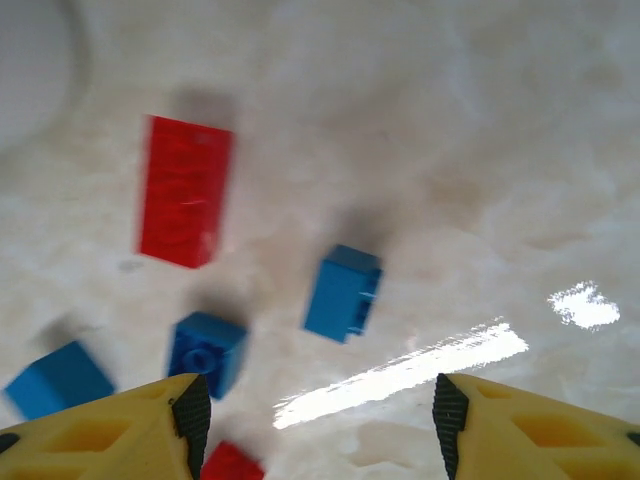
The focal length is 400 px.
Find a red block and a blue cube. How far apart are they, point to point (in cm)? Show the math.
Red block: at (190, 155), depth ≈ 16.8 cm
Blue cube: at (207, 349), depth ≈ 18.6 cm
Gap across the image ≈ 8.8 cm
Depth gap = 18.6 - 16.8 = 1.8 cm
Total distance = √(gap across the image² + depth gap²) = √(8.8² + 1.8²) = 9.0 cm
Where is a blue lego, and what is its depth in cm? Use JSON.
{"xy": [350, 274], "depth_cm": 15.2}
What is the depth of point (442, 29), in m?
0.155
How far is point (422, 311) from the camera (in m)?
0.179
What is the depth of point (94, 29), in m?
0.192
